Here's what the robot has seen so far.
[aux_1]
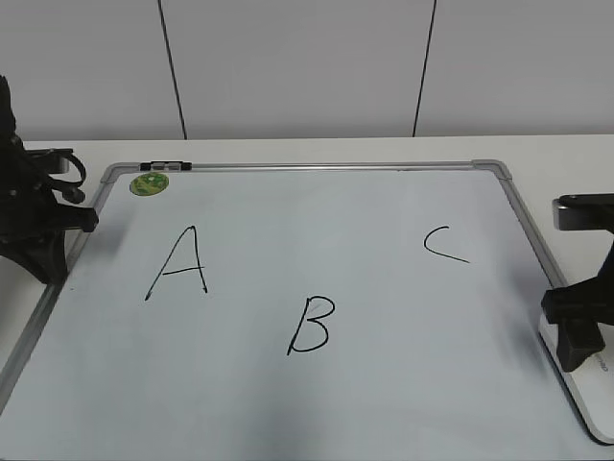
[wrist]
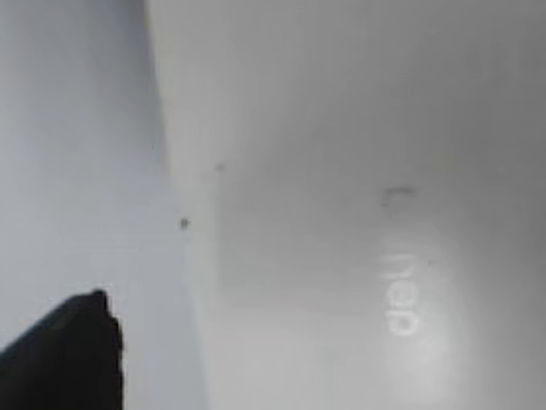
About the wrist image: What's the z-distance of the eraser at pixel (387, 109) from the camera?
about 13.0 cm
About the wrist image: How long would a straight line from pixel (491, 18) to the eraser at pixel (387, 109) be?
about 1.9 cm
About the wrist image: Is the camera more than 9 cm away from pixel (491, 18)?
yes
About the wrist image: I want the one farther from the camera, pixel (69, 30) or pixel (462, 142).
pixel (69, 30)
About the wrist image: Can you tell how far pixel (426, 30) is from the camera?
about 12.5 cm
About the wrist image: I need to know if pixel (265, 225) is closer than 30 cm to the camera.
yes
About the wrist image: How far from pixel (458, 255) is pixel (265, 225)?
about 2.8 cm
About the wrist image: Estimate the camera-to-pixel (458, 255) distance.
about 13.7 cm
